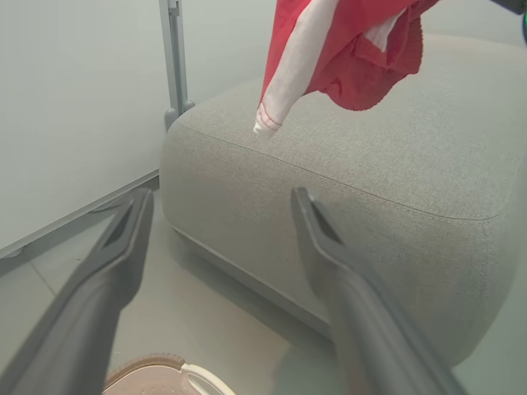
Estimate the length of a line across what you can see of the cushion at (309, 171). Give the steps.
Real size ≈ 51.6 cm
Edge pixels: (163, 143), (523, 213)
Size in pixels = √((523 − 163)² + (213 − 143)²) = 367 px
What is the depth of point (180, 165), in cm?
59.3
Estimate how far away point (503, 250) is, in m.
0.350
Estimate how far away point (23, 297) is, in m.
0.663
